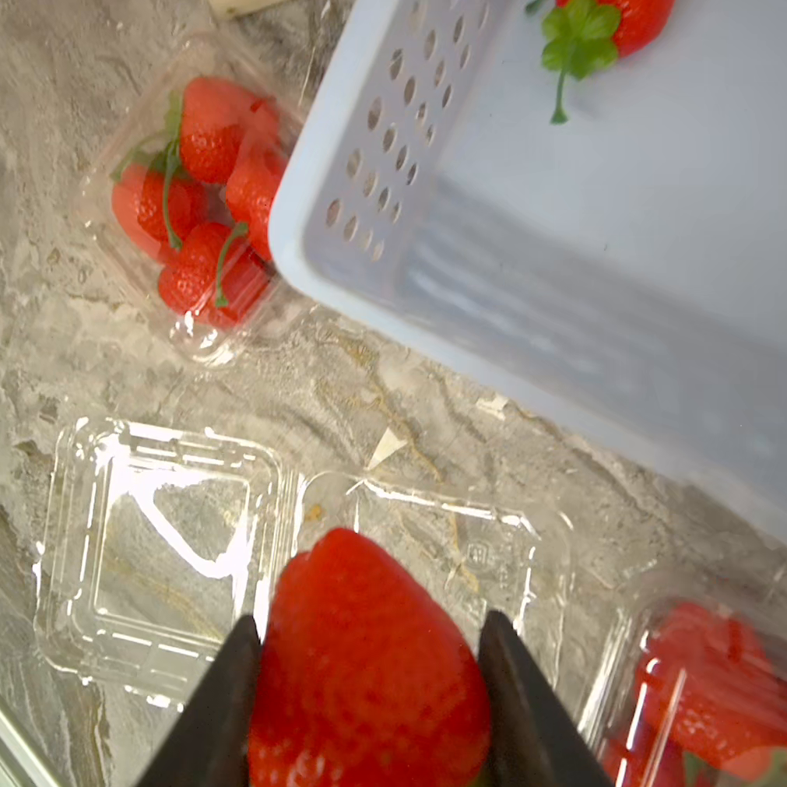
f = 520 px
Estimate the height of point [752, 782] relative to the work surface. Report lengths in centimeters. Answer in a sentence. Its height is 3.7 cm.
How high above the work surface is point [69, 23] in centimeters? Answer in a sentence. Its height is 0.0 cm.
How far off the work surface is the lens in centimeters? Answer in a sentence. The camera is at 21.7 cm.
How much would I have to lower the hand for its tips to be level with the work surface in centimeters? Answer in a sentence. I'd estimate 12.2 cm.
